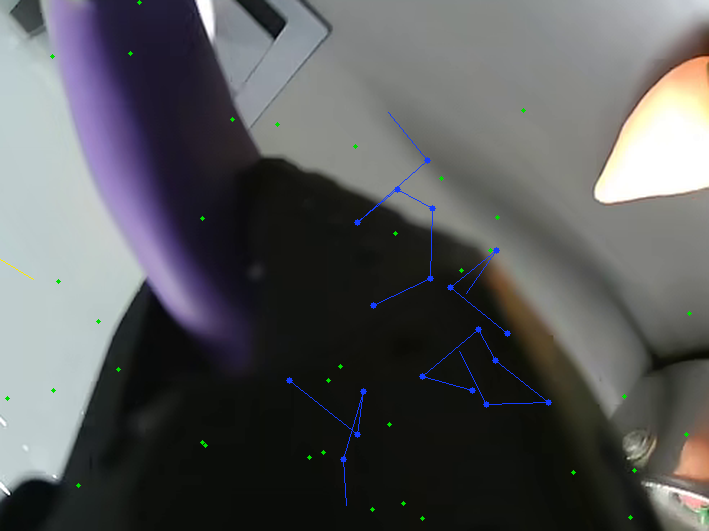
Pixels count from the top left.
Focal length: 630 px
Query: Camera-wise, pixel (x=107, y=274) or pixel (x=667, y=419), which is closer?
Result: pixel (x=667, y=419)
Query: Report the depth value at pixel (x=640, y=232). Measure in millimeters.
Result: 297 mm
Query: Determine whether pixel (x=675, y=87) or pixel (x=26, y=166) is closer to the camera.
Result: pixel (x=675, y=87)
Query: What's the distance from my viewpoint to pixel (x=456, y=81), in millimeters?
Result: 313 mm
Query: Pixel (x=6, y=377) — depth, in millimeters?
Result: 443 mm
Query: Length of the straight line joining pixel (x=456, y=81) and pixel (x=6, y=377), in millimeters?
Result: 410 mm
